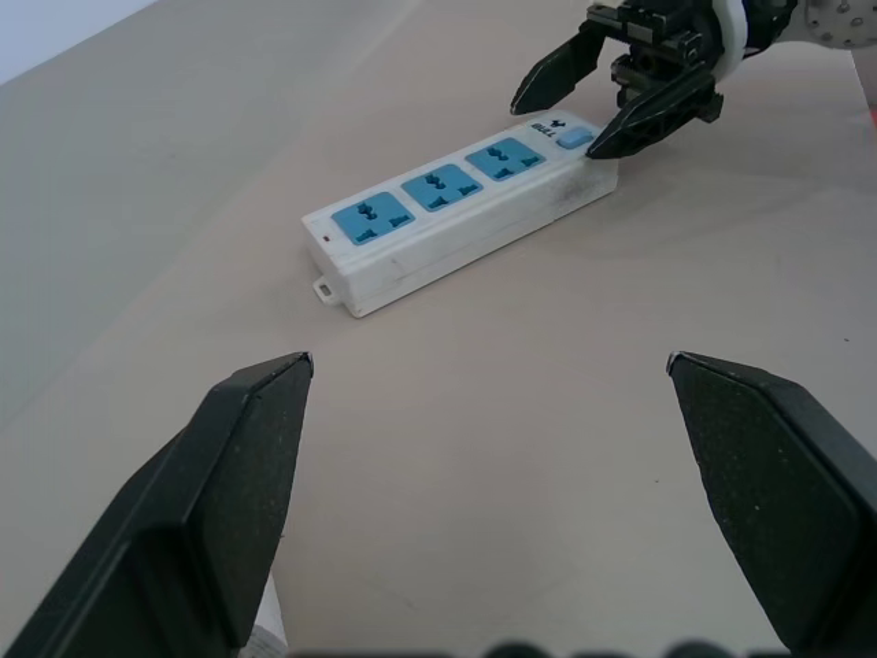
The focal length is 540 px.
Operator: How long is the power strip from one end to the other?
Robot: 15.3 centimeters
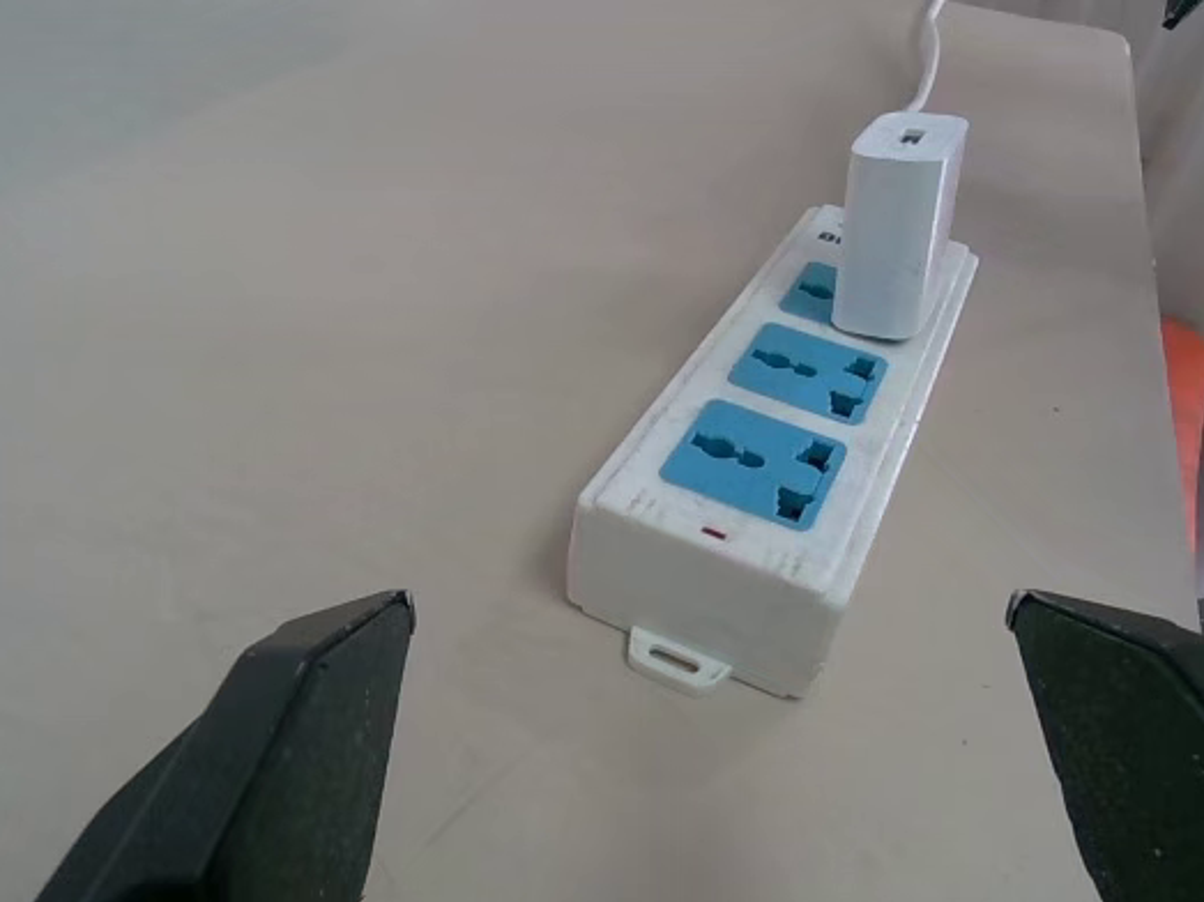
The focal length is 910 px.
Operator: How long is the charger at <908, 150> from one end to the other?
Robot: 6.0 centimeters
